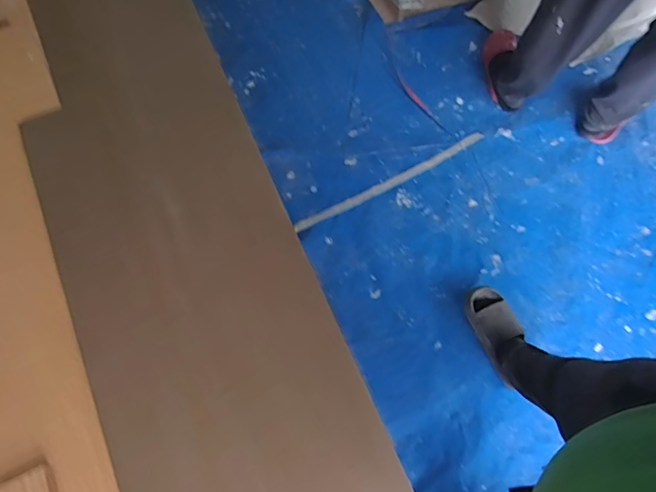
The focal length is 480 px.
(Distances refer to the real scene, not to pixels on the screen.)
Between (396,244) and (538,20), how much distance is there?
0.68m

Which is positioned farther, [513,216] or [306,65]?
[306,65]

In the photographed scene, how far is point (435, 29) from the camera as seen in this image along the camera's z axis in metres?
1.65

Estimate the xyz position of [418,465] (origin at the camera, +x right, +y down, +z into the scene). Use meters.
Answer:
(0.229, 0.548, 1.200)

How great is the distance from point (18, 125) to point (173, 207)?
31.4 centimetres

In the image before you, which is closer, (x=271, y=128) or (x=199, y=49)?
(x=199, y=49)

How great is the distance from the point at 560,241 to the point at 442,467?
0.70 metres

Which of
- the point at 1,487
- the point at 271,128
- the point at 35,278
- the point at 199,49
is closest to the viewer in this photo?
the point at 1,487

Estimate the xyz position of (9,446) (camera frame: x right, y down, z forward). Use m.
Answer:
(-0.426, 0.270, 0.690)

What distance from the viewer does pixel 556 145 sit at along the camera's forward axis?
145.3 centimetres

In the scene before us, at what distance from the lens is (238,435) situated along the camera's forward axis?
0.69 meters

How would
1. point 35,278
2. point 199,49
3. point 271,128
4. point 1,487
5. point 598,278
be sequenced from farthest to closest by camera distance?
1. point 271,128
2. point 598,278
3. point 199,49
4. point 35,278
5. point 1,487

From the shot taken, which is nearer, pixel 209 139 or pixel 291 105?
pixel 209 139

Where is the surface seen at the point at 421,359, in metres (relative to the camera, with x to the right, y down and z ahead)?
(0.251, 0.302, 1.277)

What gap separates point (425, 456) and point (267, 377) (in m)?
0.69

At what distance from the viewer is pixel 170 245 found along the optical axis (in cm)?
78.7

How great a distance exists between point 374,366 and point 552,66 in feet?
3.10

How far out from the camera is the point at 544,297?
1299 mm

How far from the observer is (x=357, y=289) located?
1.36 m

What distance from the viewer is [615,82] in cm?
125.0

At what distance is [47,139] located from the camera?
2.809ft

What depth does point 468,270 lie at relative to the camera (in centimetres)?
135.1

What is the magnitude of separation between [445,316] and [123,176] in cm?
87.2
